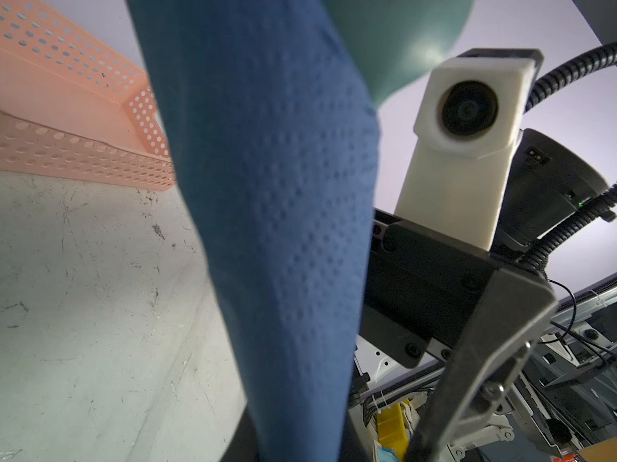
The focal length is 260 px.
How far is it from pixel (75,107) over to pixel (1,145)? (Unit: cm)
Approximately 20.2 centimetres.
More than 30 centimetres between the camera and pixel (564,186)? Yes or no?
No.
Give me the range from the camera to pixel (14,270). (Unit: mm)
Approximately 221 millimetres.
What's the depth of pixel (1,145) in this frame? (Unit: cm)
Approximately 22.6 centimetres.
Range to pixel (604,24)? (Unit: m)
Approximately 0.610 metres.
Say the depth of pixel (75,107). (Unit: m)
Approximately 0.382 metres.
